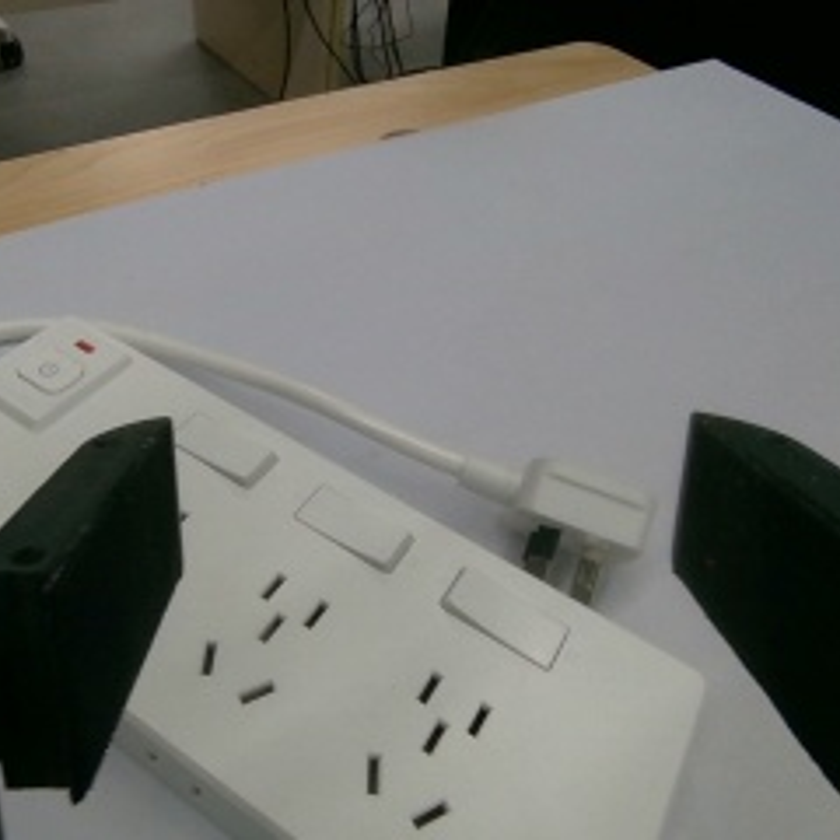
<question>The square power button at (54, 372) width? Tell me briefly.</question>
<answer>Best guess: 36 mm.</answer>
